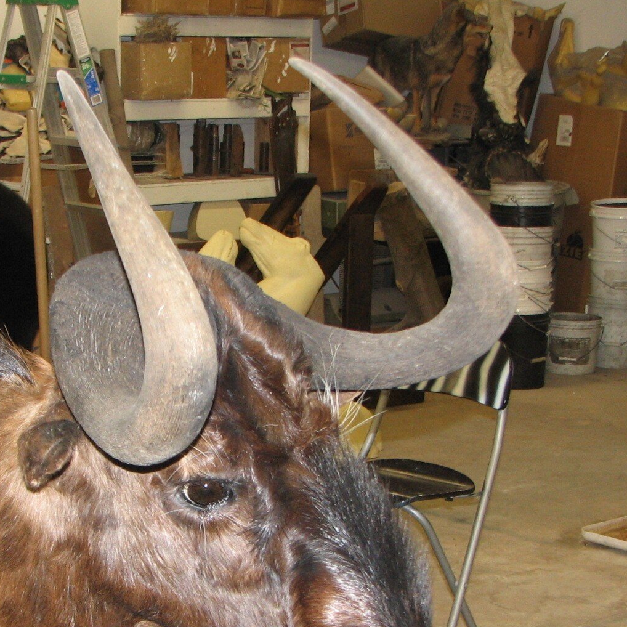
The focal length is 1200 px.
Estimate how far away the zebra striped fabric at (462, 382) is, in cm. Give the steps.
Endpoints: (399, 389), (500, 341)
Real size ≈ 31.2 cm
Apparent size = √((500 − 399)² + (389 − 341)²) = 112 px
Depth = focal length × real size ÷ apparent size = 1200 × 31.2 ÷ 112 = 334.3 cm
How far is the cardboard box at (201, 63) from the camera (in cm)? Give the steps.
Endpoints: (203, 37), (203, 98)
Real size ≈ 37.9 cm
Apparent size = 98 − 37 = 61 px
Depth = focal length × real size ÷ apparent size = 1200 × 37.9 ÷ 61 = 745.6 cm
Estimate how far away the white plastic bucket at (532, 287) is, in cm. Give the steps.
Endpoints: (536, 260), (533, 314)
Real size ≈ 35.8 cm
Apparent size = √((536 − 533)² + (314 − 260)²) = 54 px
Depth = focal length × real size ÷ apparent size = 1200 × 35.8 ÷ 54 = 795.6 cm
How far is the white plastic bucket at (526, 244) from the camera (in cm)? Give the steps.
Endpoints: (499, 230), (554, 230)
Real size ≈ 35.7 cm
Apparent size = 554 − 499 = 55 px
Depth = focal length × real size ÷ apparent size = 1200 × 35.7 ÷ 55 = 778.9 cm
